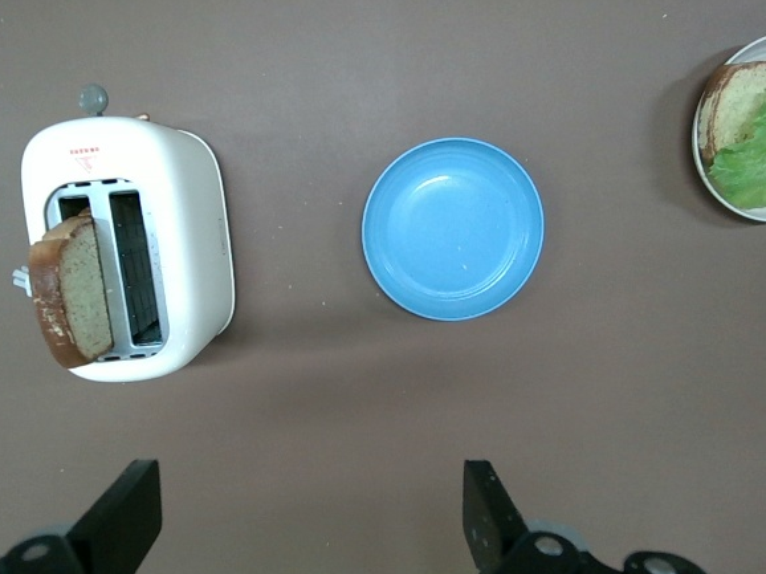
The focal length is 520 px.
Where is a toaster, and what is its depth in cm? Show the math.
Pixel: (146, 176)
Edge pixels: (113, 116), (147, 378)
Size in the image = √((147 − 113)² + (378 − 116)²) = 264 px
Physical size ≈ 21.7 cm
Distance from the camera = focal length × physical size / size in the image = 520 × 21.7 / 264 = 42.7 cm
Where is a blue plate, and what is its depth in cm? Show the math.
Pixel: (452, 220)
Edge pixels: (452, 138), (452, 320)
Size in the image = 320 − 138 = 182 px
Physical size ≈ 19.9 cm
Distance from the camera = focal length × physical size / size in the image = 520 × 19.9 / 182 = 56.9 cm
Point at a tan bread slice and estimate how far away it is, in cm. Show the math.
Pixel: (66, 277)
Edge pixels: (57, 226), (80, 365)
Size in the image = √((80 − 57)² + (365 − 226)²) = 141 px
Physical size ≈ 10.4 cm
Distance from the camera = focal length × physical size / size in the image = 520 × 10.4 / 141 = 38.4 cm
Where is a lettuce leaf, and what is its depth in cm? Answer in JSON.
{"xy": [737, 171], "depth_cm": 54.0}
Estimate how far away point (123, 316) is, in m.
0.430
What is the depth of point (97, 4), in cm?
53.8
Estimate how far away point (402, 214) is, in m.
0.571
